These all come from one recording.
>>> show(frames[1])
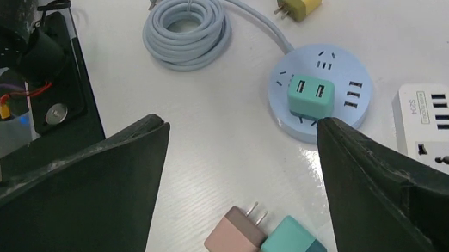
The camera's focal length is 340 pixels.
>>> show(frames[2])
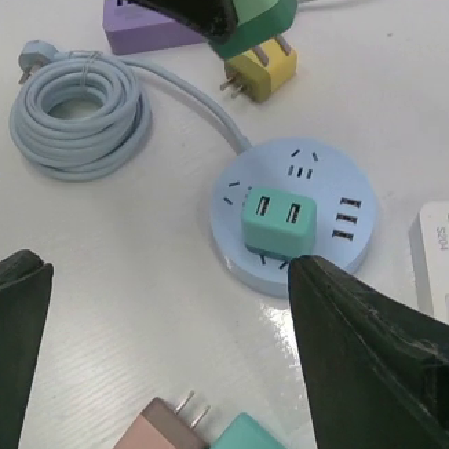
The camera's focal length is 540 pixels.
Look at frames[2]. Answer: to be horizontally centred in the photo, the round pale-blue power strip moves left.
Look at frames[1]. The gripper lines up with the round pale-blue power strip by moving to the right.
